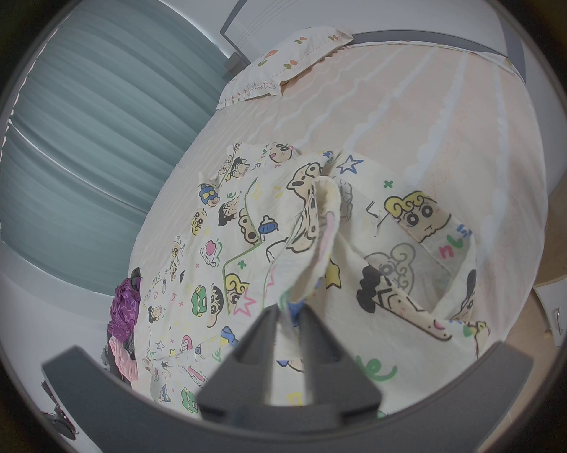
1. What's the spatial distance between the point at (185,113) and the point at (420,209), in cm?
Roughly 164 centimetres.
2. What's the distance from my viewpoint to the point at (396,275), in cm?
Roughly 9 centimetres.
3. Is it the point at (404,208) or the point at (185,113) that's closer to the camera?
The point at (404,208).
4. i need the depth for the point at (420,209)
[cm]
Roughly 9 centimetres.
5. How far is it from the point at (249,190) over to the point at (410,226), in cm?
Roughly 15 centimetres.
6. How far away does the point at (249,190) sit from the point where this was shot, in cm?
Roughly 16 centimetres.
